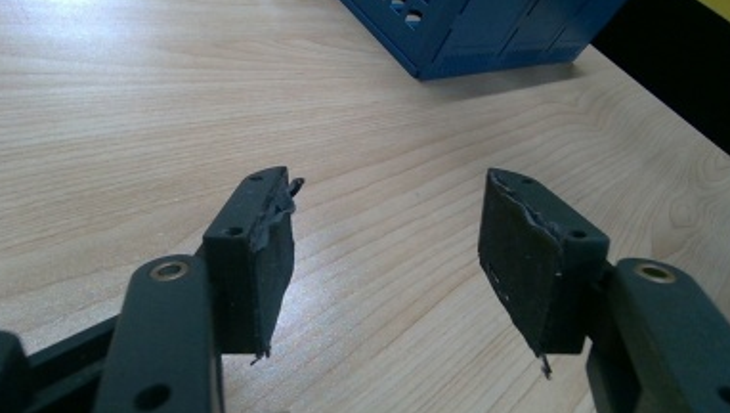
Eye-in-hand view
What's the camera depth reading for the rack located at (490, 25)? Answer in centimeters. 28.2cm
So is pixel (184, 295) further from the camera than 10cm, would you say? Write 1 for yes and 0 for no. 0
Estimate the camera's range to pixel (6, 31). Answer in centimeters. 17.8cm
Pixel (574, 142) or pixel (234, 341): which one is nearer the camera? pixel (234, 341)
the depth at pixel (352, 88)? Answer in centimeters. 25.1cm
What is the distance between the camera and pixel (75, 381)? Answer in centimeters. 6.3cm
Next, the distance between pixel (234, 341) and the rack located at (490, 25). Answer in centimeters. 27.3cm
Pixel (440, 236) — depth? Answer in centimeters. 20.1cm
